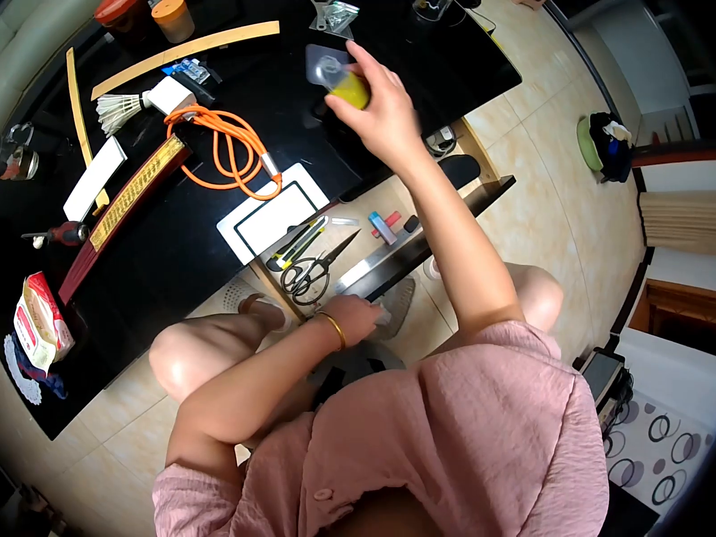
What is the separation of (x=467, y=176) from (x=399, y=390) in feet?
1.731

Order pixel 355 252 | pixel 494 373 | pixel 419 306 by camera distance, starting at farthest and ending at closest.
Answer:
pixel 419 306
pixel 355 252
pixel 494 373

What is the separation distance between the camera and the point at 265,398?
0.917 feet

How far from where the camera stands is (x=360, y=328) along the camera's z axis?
0.406m

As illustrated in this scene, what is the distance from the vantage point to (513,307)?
0.927 feet

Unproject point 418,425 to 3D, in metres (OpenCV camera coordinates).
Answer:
(0.056, 0.140, 0.213)

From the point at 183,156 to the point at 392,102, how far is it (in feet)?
0.832

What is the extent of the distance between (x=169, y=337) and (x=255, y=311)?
385 mm

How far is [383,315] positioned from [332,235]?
11.90 inches

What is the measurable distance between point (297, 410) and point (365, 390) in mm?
181

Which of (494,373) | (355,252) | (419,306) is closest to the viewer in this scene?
(494,373)

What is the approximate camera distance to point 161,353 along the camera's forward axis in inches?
10.00

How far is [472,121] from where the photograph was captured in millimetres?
849

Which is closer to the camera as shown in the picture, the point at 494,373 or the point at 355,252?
the point at 494,373

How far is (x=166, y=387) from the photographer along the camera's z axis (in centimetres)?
25.4

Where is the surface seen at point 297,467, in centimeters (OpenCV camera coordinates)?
(-5.3, 19.3, 21.0)

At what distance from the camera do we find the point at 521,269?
431 mm

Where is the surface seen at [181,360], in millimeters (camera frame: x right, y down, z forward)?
(-202, 110, 259)

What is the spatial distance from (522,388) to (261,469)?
0.242 metres

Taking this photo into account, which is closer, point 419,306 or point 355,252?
point 355,252

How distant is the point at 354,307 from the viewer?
0.415m

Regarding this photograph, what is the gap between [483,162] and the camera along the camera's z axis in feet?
1.905
